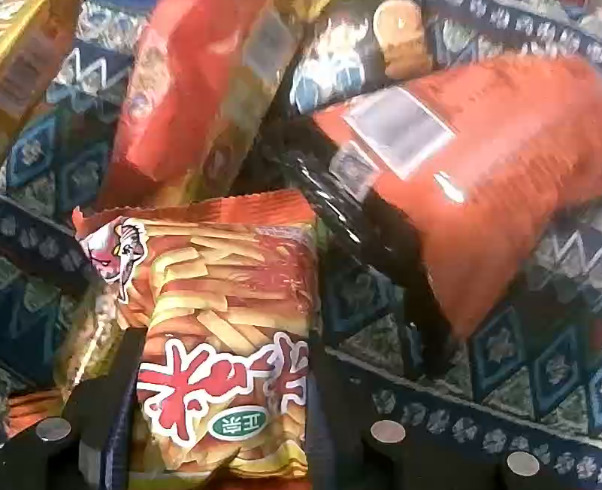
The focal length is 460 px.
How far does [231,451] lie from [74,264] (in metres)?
0.150

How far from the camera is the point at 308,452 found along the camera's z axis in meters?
0.089

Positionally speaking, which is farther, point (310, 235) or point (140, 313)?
point (310, 235)

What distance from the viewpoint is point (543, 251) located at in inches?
8.05

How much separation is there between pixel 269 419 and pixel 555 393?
0.162 meters

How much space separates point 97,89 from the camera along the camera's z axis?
22.1 cm

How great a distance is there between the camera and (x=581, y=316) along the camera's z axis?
0.646 ft

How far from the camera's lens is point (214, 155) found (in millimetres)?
166

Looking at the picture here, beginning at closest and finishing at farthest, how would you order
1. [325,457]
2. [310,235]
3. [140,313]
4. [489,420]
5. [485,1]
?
1. [325,457]
2. [140,313]
3. [310,235]
4. [489,420]
5. [485,1]

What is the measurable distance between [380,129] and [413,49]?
2.64 inches

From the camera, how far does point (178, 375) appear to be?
0.310 ft

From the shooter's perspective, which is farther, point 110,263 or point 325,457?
point 110,263

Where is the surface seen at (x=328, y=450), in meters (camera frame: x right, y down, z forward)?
(0.006, 0.037, 0.079)

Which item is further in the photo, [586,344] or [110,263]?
[586,344]

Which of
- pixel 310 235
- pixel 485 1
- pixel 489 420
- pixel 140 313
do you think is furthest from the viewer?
pixel 485 1

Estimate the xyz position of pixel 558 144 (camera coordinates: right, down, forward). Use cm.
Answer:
(8.6, -3.1, 13.3)

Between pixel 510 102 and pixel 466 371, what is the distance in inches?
4.64

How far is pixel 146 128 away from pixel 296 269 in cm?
6.5

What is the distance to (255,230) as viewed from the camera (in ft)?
0.415

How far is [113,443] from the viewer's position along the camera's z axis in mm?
73

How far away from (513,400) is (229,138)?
0.170 metres

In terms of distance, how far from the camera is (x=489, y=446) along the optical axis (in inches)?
7.27

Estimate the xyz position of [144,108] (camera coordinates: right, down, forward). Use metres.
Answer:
(-0.050, -0.045, 0.141)
